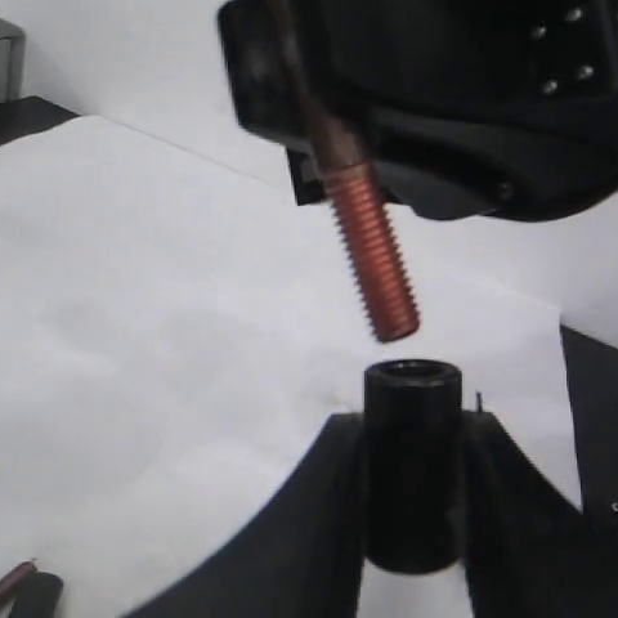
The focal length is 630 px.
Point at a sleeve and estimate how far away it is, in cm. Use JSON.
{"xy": [412, 495], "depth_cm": 10.4}
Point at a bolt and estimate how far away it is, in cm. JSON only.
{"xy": [374, 258], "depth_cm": 11.5}
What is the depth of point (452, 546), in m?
0.106
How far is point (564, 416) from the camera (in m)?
0.538
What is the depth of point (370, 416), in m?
0.107
